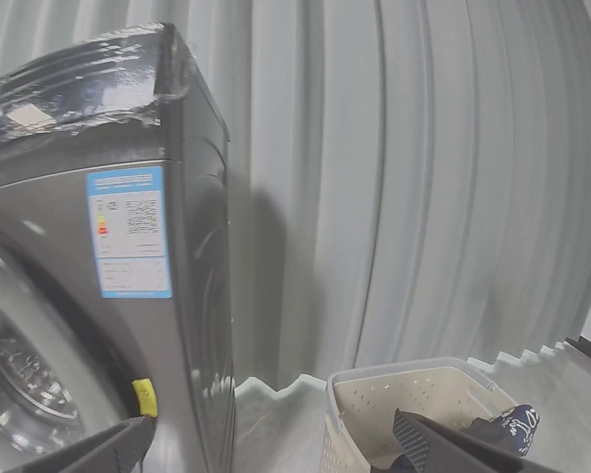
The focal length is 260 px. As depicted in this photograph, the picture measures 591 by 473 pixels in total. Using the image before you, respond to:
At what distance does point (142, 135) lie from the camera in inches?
6.99

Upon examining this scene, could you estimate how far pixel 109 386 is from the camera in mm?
170

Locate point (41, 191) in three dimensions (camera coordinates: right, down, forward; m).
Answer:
(-0.221, -0.053, 0.167)

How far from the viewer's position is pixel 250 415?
712 millimetres

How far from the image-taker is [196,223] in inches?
10.42

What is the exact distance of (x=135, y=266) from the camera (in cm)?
19.3

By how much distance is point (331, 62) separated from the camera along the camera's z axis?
763 millimetres

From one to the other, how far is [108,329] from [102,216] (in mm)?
109

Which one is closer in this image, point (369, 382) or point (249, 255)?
point (369, 382)

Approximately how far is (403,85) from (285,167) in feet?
1.609

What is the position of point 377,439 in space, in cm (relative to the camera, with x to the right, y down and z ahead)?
(23.6, 52.3, 54.1)

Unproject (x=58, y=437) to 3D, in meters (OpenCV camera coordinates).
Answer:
(-0.392, 0.313, 0.231)

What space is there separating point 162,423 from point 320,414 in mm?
698

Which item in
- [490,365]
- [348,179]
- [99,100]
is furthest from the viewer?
[490,365]

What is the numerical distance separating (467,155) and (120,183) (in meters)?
0.991

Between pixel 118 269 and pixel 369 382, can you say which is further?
pixel 369 382

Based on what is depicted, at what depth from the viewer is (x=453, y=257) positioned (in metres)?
0.854

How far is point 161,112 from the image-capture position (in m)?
0.176

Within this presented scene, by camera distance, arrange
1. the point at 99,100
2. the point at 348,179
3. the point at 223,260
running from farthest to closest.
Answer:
the point at 348,179 → the point at 223,260 → the point at 99,100

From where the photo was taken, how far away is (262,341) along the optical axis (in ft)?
2.728

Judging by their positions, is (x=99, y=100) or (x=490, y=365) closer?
(x=99, y=100)

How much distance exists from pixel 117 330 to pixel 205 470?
239mm

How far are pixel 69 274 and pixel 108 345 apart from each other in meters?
0.080
